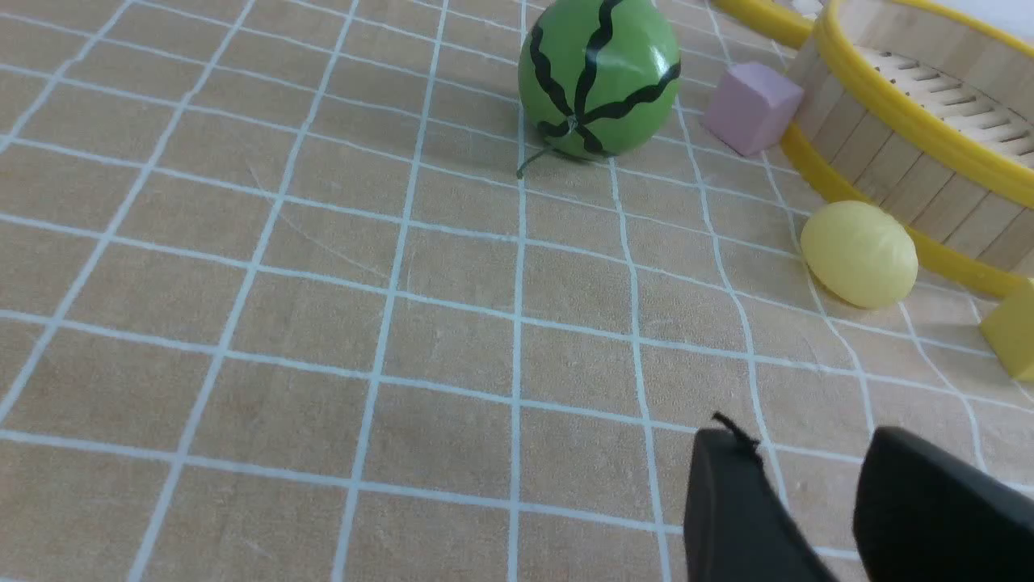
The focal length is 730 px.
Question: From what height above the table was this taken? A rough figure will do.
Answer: 7 inches

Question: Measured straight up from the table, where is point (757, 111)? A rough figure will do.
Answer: 1 inch

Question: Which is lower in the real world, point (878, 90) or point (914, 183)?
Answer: point (914, 183)

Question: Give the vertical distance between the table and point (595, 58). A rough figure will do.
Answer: 2 inches

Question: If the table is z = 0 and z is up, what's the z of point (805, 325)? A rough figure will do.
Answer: 0 inches

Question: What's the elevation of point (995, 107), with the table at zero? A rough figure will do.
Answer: 1 inch

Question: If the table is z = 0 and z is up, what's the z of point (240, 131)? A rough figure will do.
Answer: 0 inches

